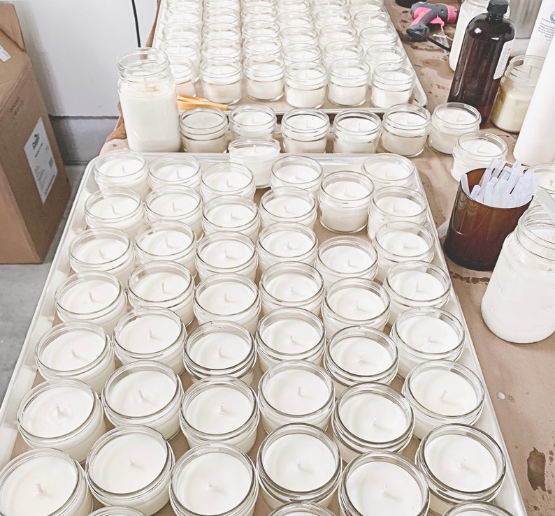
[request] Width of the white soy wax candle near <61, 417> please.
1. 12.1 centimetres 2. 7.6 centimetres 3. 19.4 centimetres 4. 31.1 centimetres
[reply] 2
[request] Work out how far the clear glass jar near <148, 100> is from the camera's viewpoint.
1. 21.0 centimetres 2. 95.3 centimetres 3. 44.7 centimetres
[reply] 2
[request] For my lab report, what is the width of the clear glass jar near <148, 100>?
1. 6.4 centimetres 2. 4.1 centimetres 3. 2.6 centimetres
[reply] 1
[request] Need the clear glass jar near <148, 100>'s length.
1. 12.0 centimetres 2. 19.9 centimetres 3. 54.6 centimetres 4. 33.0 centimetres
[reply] 1
